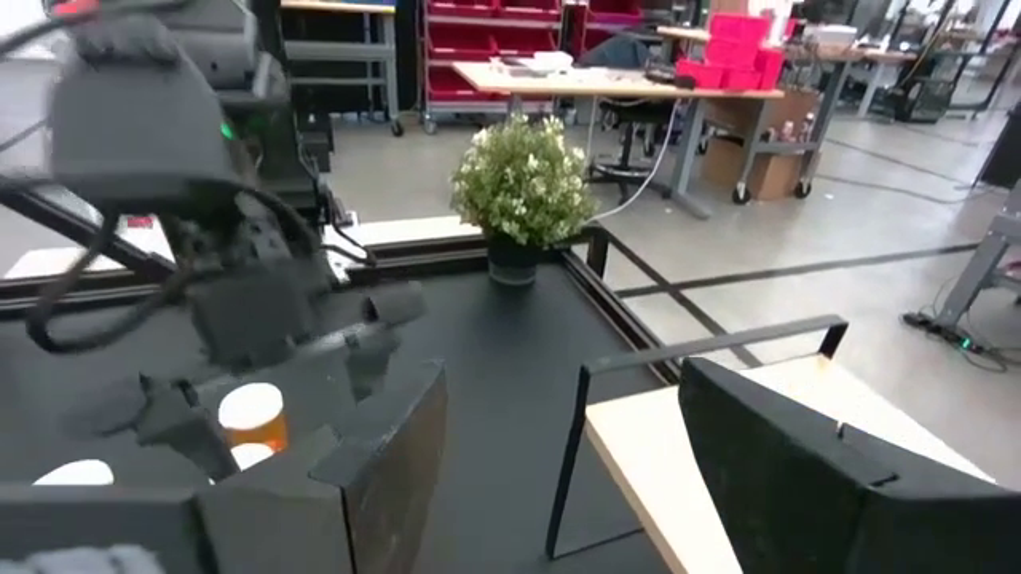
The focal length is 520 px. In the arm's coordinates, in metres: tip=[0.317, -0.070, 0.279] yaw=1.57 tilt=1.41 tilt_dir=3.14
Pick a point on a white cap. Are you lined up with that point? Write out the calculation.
White cap: pixel (252, 404)
Spot straight below the gripper: below the image
Error right in the image ≈ -0.206 m
Error up in the image ≈ 0.219 m
Image right, in the arm's axes = (cos(yaw), sin(yaw)) = (cos(1.57), sin(1.57)) = (0.001, 1.000)
Image up, in the arm's axes = (-sin(yaw), cos(yaw)) = (-1.000, 0.001)
Move = error right × image right + error up × image up = -0.206 × (0.001, 1.000) + 0.219 × (-1.000, 0.001) = (-0.219, -0.206) m
New position = tip + move = (0.317, -0.070) + (-0.219, -0.206) = (0.098, -0.276) m
Length of the move = √((-0.219)² + (-0.206)²) = 0.301 m
Lined up (within 0.02 m)? 0.301 ≥ 0.02, so no
